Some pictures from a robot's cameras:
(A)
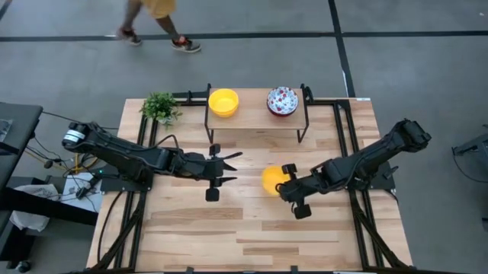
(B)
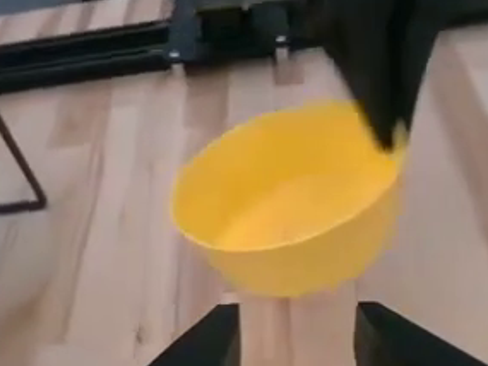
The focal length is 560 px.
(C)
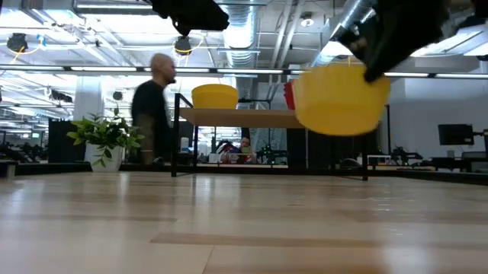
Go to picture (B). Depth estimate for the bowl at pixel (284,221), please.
about 305 mm
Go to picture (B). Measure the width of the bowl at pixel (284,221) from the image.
about 113 mm
